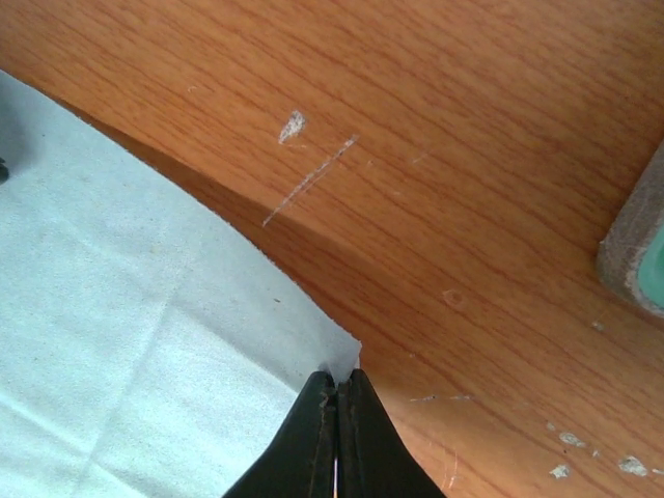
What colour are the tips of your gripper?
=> Black
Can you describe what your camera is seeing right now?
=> I'm looking down at a wood-grain surface with some pale scratches and chips in it. A creased, light-coloured cloth covers the left side, and the dark tips of my gripper are at its corner. At the right edge, part of an object with a greyish rim and a green area is in view.
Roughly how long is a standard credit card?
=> A standard credit card is about 8.6 centimetres long.
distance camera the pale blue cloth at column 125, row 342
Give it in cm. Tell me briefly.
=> Approximately 10.9 centimeters.
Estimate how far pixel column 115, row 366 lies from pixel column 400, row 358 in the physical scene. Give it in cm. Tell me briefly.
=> Approximately 7.7 centimeters.
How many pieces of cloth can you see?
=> Just one
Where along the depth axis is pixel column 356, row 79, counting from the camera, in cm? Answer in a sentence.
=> Its depth is about 9.0 centimeters.
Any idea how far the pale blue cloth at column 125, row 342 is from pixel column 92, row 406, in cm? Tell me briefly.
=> About 2.3 centimeters, straight-line.
